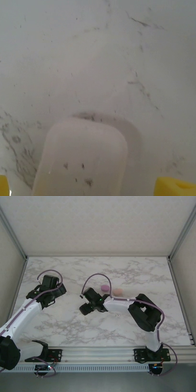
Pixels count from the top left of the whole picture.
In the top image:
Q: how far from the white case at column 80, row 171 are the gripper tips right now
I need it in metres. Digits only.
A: 0.006
